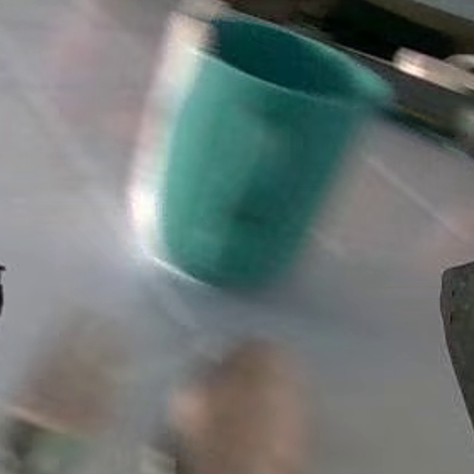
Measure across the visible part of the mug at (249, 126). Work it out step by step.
True size: about 11.1 cm
Edge pixels: (178, 270), (295, 35)
Apparent size = sqrt((295 - 178)^2 + (270 - 35)^2) = 263 px
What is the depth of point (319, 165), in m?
0.237
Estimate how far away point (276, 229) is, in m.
0.247
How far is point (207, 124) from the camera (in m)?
0.236
